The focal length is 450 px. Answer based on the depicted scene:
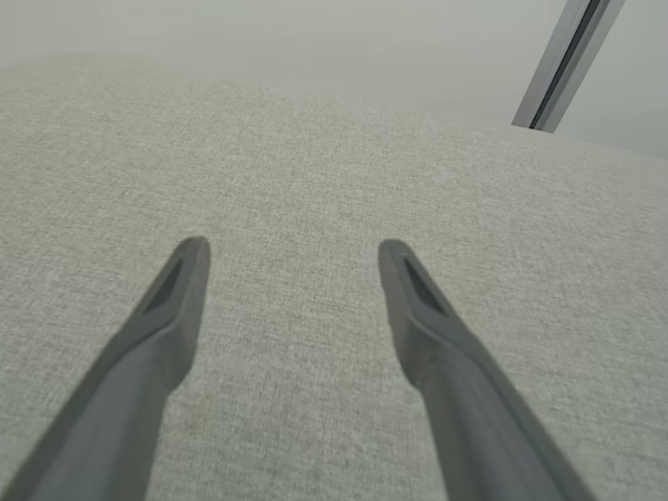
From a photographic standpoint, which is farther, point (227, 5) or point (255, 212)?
point (227, 5)

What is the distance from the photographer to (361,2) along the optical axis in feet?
2.005

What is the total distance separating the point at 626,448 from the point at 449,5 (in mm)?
596

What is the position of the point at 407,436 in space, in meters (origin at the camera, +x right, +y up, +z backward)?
(0.025, -0.064, -0.160)

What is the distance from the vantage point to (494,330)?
199 mm

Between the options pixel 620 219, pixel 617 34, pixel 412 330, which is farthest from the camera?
pixel 617 34

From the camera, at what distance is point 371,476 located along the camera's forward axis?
0.149 m

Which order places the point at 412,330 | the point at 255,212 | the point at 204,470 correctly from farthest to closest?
the point at 255,212 > the point at 204,470 > the point at 412,330

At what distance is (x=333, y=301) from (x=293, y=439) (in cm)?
6.2

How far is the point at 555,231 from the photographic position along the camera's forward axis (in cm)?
26.4

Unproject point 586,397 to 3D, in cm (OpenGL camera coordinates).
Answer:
(9.8, -5.7, -18.3)

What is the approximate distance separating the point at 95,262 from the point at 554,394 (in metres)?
0.196

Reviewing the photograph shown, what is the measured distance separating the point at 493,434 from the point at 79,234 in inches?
7.85

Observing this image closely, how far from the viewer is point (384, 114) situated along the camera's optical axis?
36.8cm

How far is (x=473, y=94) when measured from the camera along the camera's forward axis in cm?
67.9

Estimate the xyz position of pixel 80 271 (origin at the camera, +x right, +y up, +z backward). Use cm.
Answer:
(-10.8, -0.9, -18.8)

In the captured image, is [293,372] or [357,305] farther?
[357,305]

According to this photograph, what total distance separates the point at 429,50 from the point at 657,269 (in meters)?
0.497

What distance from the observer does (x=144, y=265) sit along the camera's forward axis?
0.640 feet

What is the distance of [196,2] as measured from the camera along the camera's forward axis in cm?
63.3

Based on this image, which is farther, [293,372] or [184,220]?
[184,220]

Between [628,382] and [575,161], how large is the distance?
0.208m

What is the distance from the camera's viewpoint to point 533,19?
0.607m
